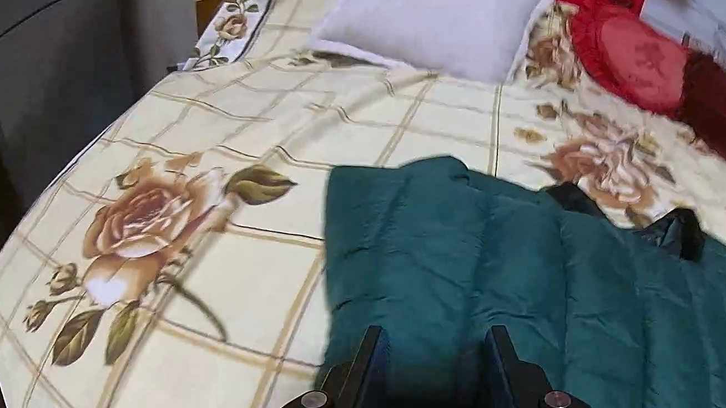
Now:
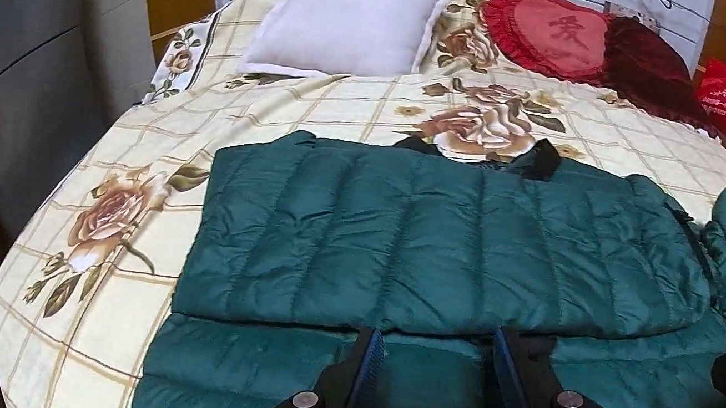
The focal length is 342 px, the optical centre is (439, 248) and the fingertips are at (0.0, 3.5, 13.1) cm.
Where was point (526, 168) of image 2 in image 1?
[679, 243]
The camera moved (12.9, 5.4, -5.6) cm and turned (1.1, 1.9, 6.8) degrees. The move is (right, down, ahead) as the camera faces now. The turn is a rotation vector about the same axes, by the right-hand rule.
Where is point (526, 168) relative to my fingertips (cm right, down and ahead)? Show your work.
Match in image 1: (679, 243)
Lens distortion: too large to triangulate
Depth by eye ≈ 32.0 cm
Right of the camera ≈ 8.5 cm
Down from the camera ≈ -7.9 cm
Offset = (right, down, depth) - fingertips = (8.5, -7.9, 32.0) - (0.0, 3.5, 13.1) = (8.5, -11.4, 18.9) cm
Between the fingers? no
